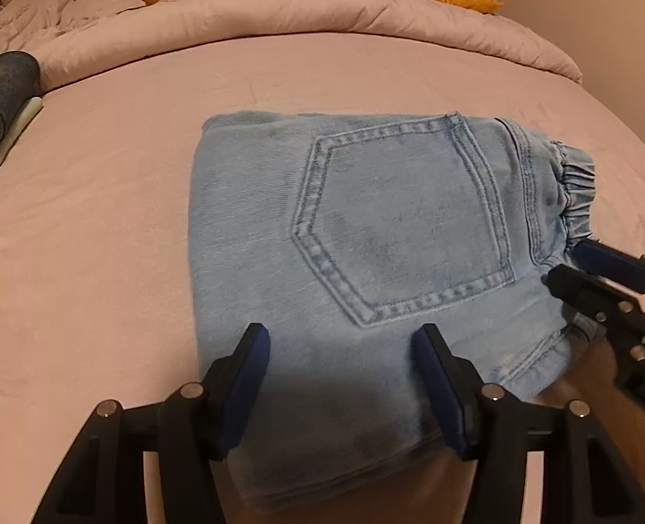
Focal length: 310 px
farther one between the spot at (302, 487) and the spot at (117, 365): spot at (117, 365)
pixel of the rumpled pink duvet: (294, 18)
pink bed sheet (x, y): (92, 252)
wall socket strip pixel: Not in the image
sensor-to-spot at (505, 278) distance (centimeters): 14.0
